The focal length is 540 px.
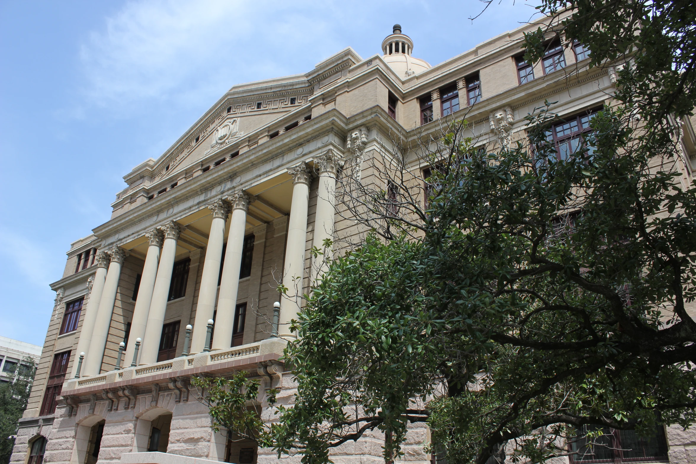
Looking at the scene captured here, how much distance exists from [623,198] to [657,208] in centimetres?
140

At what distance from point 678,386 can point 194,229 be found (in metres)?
26.6

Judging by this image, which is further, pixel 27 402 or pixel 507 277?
pixel 27 402

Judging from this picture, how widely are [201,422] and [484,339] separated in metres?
16.8

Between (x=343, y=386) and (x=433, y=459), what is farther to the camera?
(x=433, y=459)

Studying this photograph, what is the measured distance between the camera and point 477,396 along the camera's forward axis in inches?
412

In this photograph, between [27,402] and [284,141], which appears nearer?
[284,141]

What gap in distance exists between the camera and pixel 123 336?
32.9m

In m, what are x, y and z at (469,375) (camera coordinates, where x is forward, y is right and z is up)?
(8.92, 2.01, -2.37)

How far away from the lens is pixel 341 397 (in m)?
9.86

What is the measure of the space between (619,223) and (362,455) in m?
12.0

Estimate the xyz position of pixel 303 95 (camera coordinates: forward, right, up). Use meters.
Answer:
(29.64, -2.47, 7.49)

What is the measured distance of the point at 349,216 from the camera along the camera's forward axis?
2236 centimetres

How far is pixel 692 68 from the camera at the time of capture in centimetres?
812

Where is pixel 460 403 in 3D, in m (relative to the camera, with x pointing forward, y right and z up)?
(9.38, 1.96, -2.98)

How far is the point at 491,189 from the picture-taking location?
8406 mm

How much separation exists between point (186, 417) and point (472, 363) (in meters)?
16.4

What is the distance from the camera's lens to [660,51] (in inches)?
320

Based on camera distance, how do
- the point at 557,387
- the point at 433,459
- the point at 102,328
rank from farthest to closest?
1. the point at 102,328
2. the point at 433,459
3. the point at 557,387

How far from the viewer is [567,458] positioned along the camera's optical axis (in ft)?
50.5

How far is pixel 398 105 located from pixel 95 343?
2119cm

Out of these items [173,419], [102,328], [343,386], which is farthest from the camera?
[102,328]

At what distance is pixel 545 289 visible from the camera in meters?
11.2
